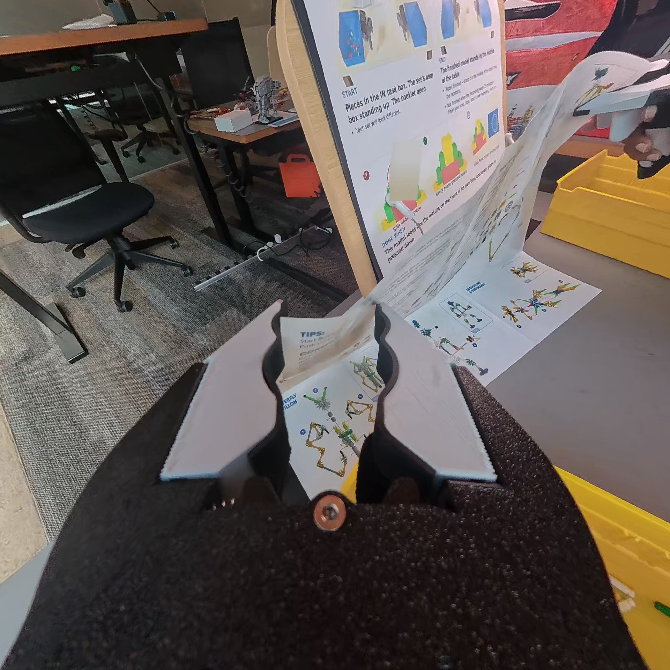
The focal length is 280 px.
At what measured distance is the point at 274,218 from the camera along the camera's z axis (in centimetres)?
214.6

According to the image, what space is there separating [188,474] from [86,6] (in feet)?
12.472

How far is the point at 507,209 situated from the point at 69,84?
4.530 feet

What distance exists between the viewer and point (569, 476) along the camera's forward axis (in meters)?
0.209

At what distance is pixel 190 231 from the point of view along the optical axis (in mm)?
2093

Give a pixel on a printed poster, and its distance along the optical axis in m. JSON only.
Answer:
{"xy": [417, 109], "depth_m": 0.232}

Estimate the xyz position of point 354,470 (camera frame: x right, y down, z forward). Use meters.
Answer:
(0.020, 0.140, 0.291)

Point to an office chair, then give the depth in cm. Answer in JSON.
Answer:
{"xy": [90, 214], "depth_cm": 135.6}

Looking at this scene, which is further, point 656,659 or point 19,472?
point 19,472

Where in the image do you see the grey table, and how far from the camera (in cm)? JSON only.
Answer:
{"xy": [580, 380], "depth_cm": 36.8}

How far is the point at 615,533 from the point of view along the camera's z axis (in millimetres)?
214

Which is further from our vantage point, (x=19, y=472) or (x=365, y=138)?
(x=19, y=472)

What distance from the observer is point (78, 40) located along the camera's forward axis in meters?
0.852

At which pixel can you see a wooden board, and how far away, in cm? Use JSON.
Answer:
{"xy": [308, 127], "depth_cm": 17.6}

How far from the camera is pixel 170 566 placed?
0.045m

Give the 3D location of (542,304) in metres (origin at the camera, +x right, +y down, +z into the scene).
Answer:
(0.339, -0.050, 0.458)

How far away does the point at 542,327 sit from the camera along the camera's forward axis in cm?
42.8

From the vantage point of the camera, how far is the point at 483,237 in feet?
0.943

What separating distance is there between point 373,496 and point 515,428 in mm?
257

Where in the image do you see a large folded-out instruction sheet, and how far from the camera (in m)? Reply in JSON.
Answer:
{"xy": [471, 319], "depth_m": 0.445}

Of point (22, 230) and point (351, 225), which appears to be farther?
point (22, 230)

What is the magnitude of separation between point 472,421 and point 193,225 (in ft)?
8.233
